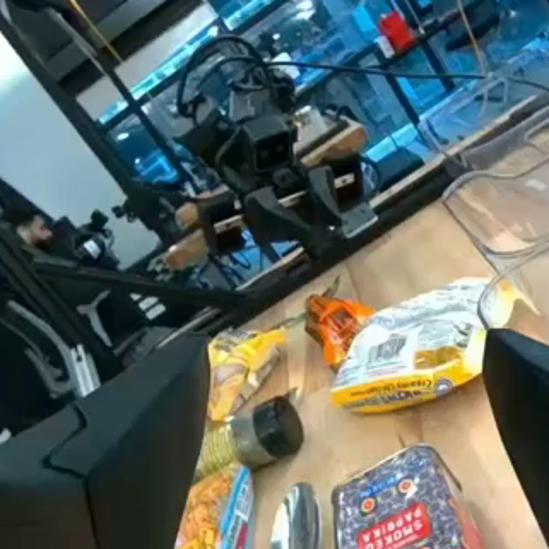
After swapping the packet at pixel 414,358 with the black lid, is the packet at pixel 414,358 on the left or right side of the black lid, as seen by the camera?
Left
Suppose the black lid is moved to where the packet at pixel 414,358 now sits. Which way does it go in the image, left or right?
Right
